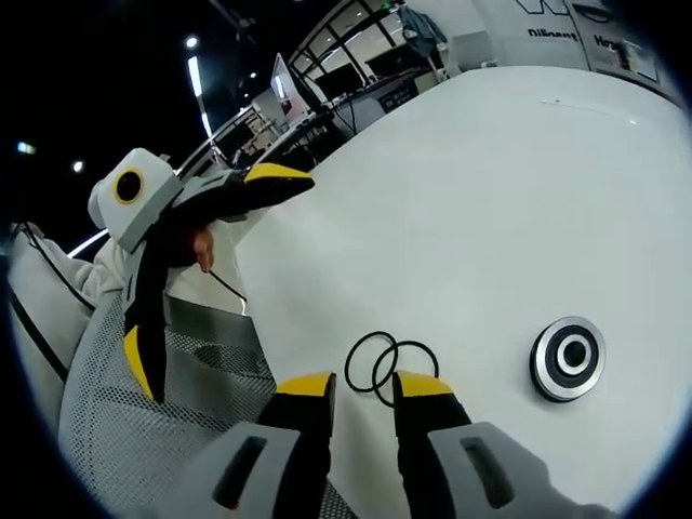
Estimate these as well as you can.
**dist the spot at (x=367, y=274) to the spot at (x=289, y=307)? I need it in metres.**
0.092m.

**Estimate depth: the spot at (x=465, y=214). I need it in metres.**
0.181m.

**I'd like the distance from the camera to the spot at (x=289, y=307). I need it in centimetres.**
22.9cm.

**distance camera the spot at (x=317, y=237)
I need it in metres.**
0.291m.

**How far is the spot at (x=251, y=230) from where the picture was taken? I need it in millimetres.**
488mm.

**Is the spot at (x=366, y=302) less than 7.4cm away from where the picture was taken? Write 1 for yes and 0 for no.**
0

